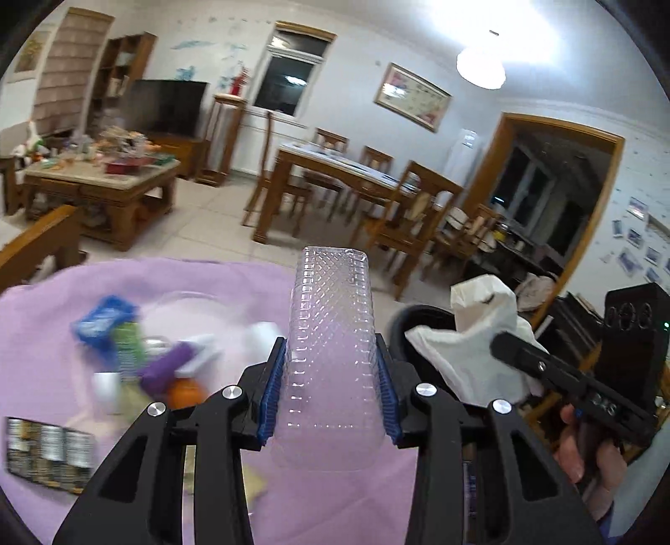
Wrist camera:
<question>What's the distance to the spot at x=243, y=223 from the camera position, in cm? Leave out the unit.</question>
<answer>212.7</answer>
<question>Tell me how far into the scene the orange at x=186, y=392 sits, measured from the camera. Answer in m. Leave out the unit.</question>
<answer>0.160</answer>
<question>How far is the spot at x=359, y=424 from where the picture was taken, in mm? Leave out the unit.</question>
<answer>88</answer>
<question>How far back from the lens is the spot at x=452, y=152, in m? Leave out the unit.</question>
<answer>3.026</answer>
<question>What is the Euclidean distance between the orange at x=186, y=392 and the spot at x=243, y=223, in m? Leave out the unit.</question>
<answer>2.147</answer>
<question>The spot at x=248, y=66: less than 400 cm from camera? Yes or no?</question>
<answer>yes</answer>
